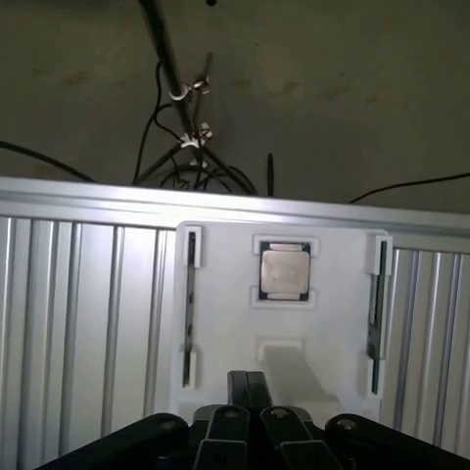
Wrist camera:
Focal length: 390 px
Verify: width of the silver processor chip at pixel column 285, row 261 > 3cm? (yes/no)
yes

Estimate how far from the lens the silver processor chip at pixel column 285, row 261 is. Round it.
34cm

